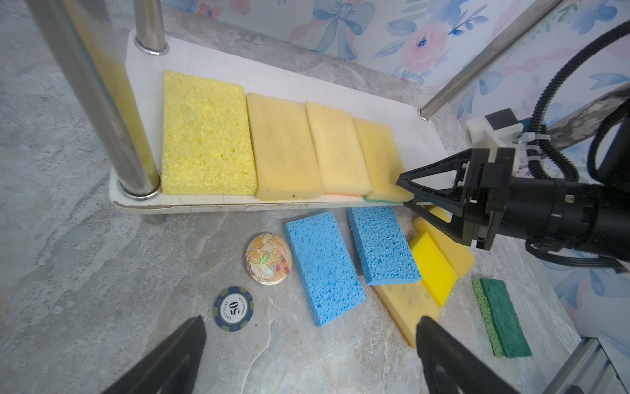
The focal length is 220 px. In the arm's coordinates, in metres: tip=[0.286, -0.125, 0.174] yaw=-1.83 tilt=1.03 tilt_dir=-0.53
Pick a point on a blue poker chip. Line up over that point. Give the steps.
Blue poker chip: at (233, 309)
Going straight down, the gripper lands at: (242, 333)
Gap right in the picture ≈ -0.013 m
Gap up in the picture ≈ 0.020 m
Picture right, in the arm's axes = (cos(yaw), sin(yaw)) = (cos(-1.83), sin(-1.83)) = (-0.256, -0.967)
Picture up, in the arm's axes = (-sin(yaw), cos(yaw)) = (0.967, -0.256)
Move = gap right · picture right + gap up · picture up = -0.013 · (-0.256, -0.967) + 0.020 · (0.967, -0.256) = (0.023, 0.007) m
Target = tip + move = (0.286, -0.125) + (0.023, 0.007) = (0.309, -0.118) m
Distance to move = √(0.023² + 0.007²) = 0.024 m
Lined up already (within 0.02 m)? 0.024 ≥ 0.02, so no
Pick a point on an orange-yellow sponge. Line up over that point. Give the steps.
Orange-yellow sponge: at (208, 155)
Going straight down, the gripper lands at: (242, 333)
Gap right in the picture ≈ -0.062 m
Gap up in the picture ≈ 0.132 m
Picture right, in the arm's axes = (cos(yaw), sin(yaw)) = (cos(-1.83), sin(-1.83)) = (-0.256, -0.967)
Picture up, in the arm's axes = (-sin(yaw), cos(yaw)) = (0.967, -0.256)
Move = gap right · picture right + gap up · picture up = -0.062 · (-0.256, -0.967) + 0.132 · (0.967, -0.256) = (0.144, 0.026) m
Target = tip + move = (0.286, -0.125) + (0.144, 0.026) = (0.430, -0.099) m
Distance to move = √(0.144² + 0.026²) = 0.146 m
Lined up already (within 0.02 m)? 0.146 ≥ 0.02, so no
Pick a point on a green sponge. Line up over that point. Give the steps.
Green sponge: at (482, 300)
Going straight down, the gripper lands at: (242, 333)
Gap right in the picture ≈ 0.412 m
Gap up in the picture ≈ 0.046 m
Picture right, in the arm's axes = (cos(yaw), sin(yaw)) = (cos(-1.83), sin(-1.83)) = (-0.256, -0.967)
Picture up, in the arm's axes = (-sin(yaw), cos(yaw)) = (0.967, -0.256)
Move = gap right · picture right + gap up · picture up = 0.412 · (-0.256, -0.967) + 0.046 · (0.967, -0.256) = (-0.061, -0.410) m
Target = tip + move = (0.286, -0.125) + (-0.061, -0.410) = (0.225, -0.535) m
Distance to move = √((-0.061)² + (-0.410)²) = 0.415 m
Lined up already (within 0.02 m)? 0.415 ≥ 0.02, so no
